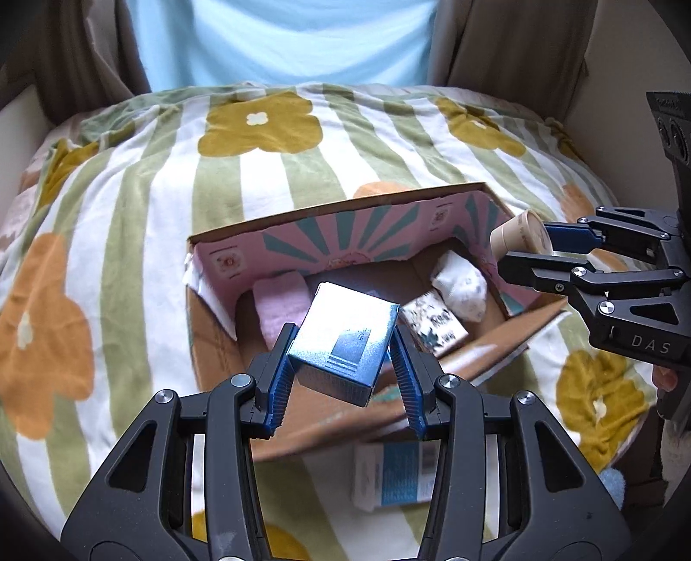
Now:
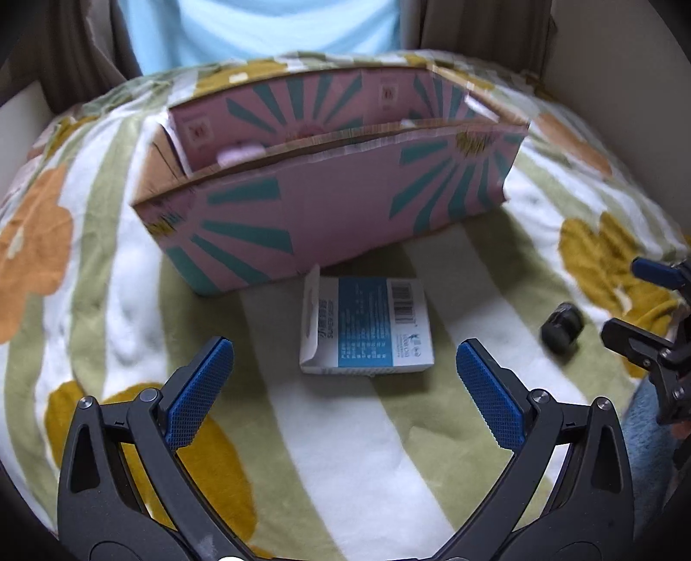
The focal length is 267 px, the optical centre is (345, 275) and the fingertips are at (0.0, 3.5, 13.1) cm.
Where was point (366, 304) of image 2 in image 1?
[402, 464]
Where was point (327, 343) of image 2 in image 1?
[373, 491]
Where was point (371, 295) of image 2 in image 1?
[406, 457]
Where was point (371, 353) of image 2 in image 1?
[403, 495]
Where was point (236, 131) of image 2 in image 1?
[273, 263]
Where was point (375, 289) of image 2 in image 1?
[410, 452]
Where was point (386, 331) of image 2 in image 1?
[415, 481]
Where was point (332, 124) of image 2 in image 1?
[378, 250]
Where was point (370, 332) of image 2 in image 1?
[403, 482]
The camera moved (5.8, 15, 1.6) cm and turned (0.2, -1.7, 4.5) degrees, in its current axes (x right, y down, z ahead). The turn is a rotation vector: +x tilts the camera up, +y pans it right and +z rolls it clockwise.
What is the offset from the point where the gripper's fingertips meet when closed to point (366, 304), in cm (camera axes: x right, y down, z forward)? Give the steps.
In image 1: (402, 464)
Lens distortion: too large to triangulate
Depth by eye: about 18.0 cm
Right of the camera = (x - centre x) * depth / focal length = (366 - 345) * 18.0 / 267 = 1.4 cm
Down from the camera = (y - centre y) * depth / focal length = (304 - 275) * 18.0 / 267 = 2.0 cm
From the fingertips = (right, down, depth) - fingertips = (1.4, 2.0, 18.0) - (0.0, 3.5, 13.1) = (1.4, -1.5, 4.9) cm
Would closing now pinch that exact spot? no
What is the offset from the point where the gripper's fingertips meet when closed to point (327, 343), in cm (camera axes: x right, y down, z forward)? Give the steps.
In image 1: (373, 491)
Lens distortion: too large to triangulate
Depth by eye: about 16.0 cm
Right of the camera = (x - centre x) * depth / focal length = (327 - 345) * 16.0 / 267 = -1.1 cm
Down from the camera = (y - centre y) * depth / focal length = (343 - 275) * 16.0 / 267 = 4.1 cm
From the fingertips = (right, down, depth) - fingertips = (-1.1, 4.1, 16.0) - (0.0, 3.5, 13.1) = (-1.1, 0.6, 2.9) cm
Would closing now pinch that exact spot? no
